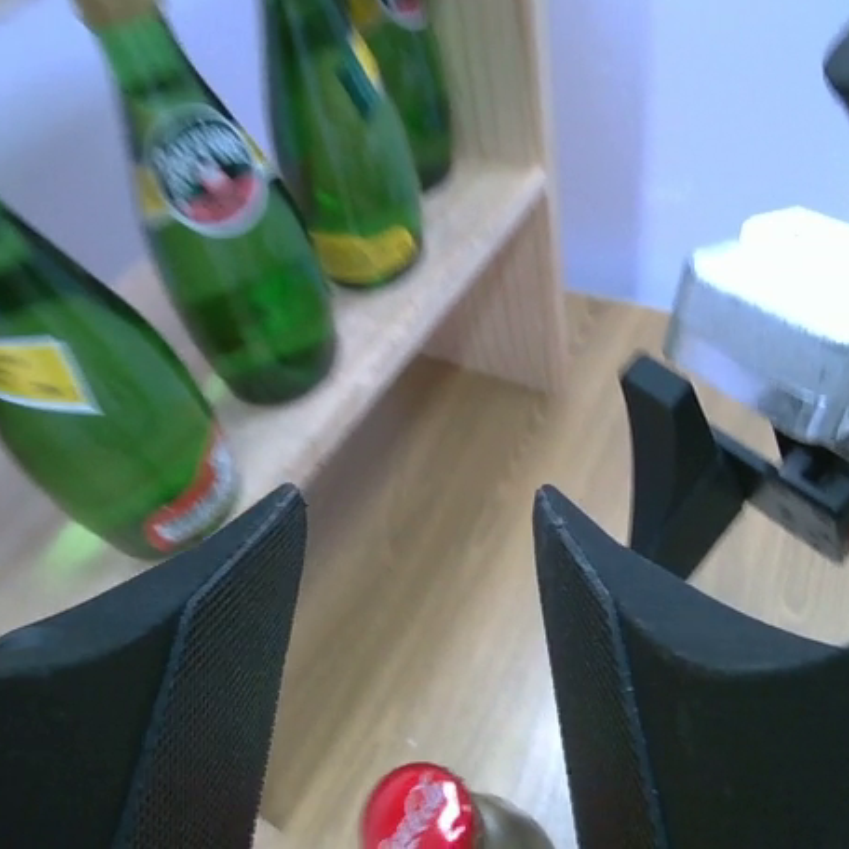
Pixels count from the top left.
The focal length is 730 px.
For the bottle near column 88, row 397, what's the left/right correction for the gripper?
left: 4.3in

How far does the red label near column 207, row 499 sit to either side of the jaws?
left: 3.5in

how far away is the red cap near column 417, row 810 from the camera in this shot
6.5in

